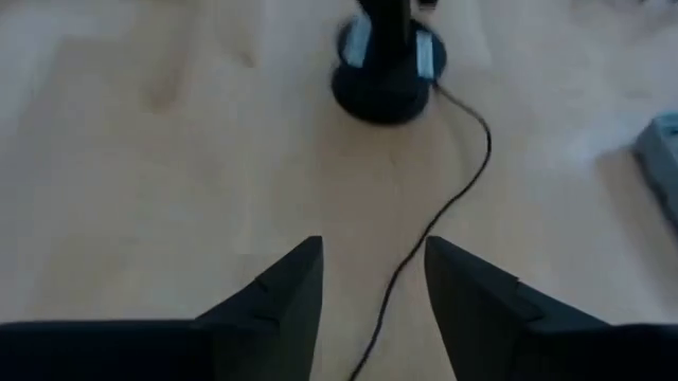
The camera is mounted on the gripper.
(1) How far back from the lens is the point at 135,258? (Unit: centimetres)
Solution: 17.0
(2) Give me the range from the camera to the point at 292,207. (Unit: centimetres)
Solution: 19.2
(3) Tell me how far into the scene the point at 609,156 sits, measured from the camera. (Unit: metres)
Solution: 0.234
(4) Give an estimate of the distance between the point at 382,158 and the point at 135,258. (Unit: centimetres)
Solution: 14.5
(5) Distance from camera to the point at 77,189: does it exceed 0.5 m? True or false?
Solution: False
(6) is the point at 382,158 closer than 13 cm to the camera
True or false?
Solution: False
